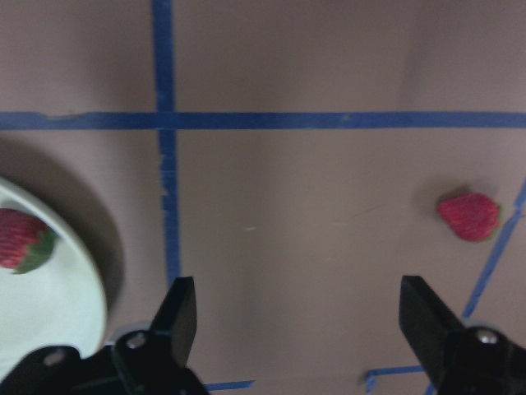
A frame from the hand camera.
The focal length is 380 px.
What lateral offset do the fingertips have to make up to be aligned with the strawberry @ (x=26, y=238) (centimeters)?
Maybe 14.0 centimeters left.
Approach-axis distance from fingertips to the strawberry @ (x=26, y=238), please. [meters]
Close to 0.041 meters.
